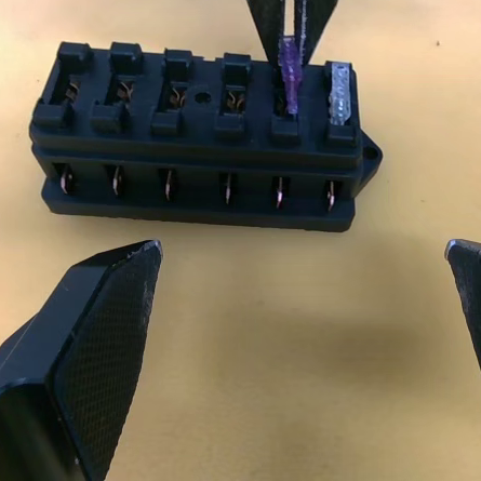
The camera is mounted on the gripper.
1. Am I right that the fuse box is wider than 2.5 centimeters? Return a boolean.
True
2. How far back from the lens is the fuse box?
11.1 centimeters
3. Can u tell how long the fuse box is
10.0 centimeters
